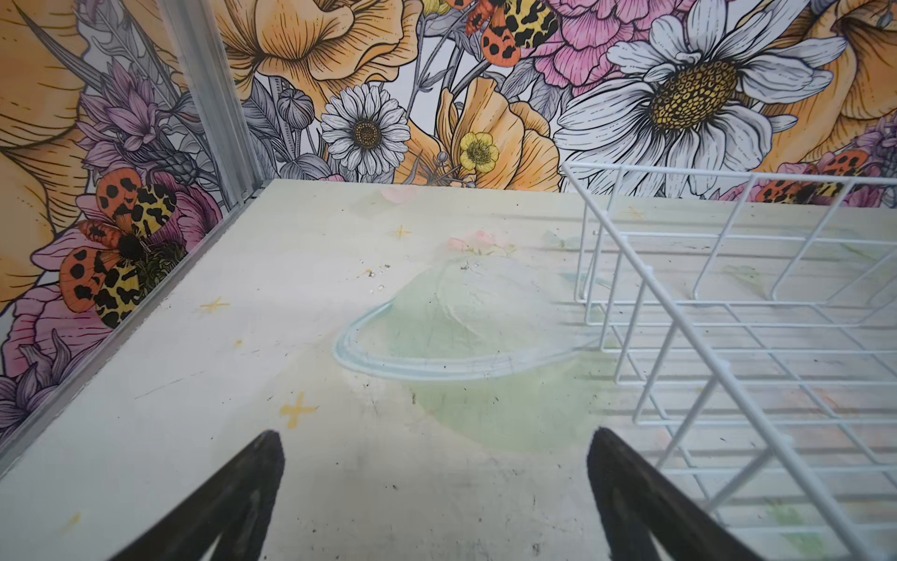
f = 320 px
Laterally, the dish rack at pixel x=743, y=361 lies away from the gripper tips by 25 cm to the right.
